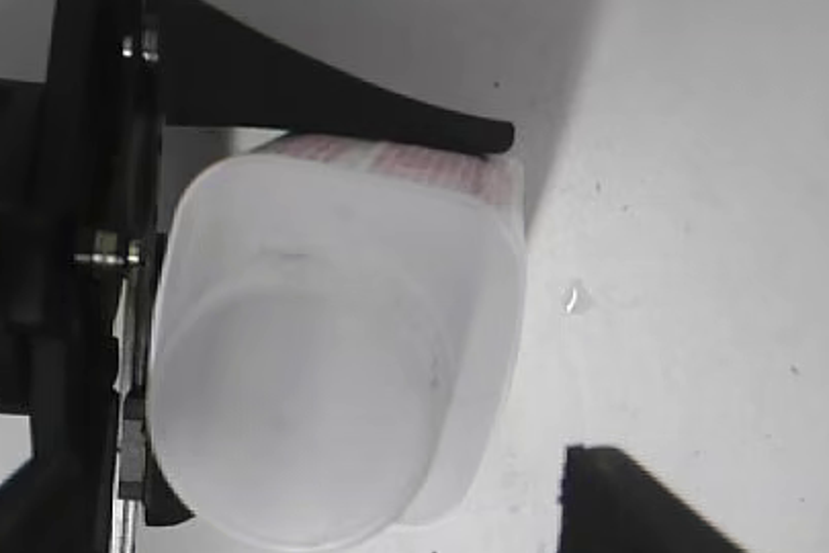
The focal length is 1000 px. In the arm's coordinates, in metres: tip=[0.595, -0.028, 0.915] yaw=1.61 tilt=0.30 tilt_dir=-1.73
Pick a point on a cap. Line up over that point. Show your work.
Cap: at (299, 400)
Going straight down, the gripper lands at: (346, 483)
Error right in the picture ≈ -0.007 m
Error up in the picture ≈ 0.011 m
Picture right, in the arm's axes = (cos(yaw), sin(yaw)) = (cos(1.61), sin(1.61)) = (-0.039, 0.999)
Picture up, in the arm's axes = (-sin(yaw), cos(yaw)) = (-0.999, -0.039)
Move = error right · picture right + error up · picture up = -0.007 · (-0.039, 0.999) + 0.011 · (-0.999, -0.039) = (-0.011, -0.007) m
New position = tip + move = (0.595, -0.028) + (-0.011, -0.007) = (0.584, -0.035) m
Distance to move = √((-0.011)² + (-0.007)²) = 0.013 m
Lined up to begin with (within 0.02 m)? 0.013 < 0.02, so yes
